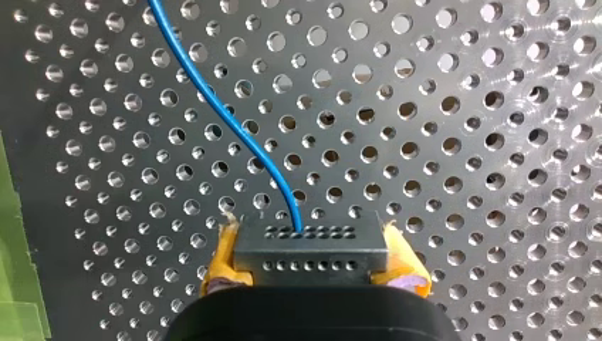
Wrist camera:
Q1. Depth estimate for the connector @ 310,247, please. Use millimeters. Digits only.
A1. 123

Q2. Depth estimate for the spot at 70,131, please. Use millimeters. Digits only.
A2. 234

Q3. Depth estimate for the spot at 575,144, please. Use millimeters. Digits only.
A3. 207

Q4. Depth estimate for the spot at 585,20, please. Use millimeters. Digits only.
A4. 192

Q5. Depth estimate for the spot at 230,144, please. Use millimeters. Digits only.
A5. 226

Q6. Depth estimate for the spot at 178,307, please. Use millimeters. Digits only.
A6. 258

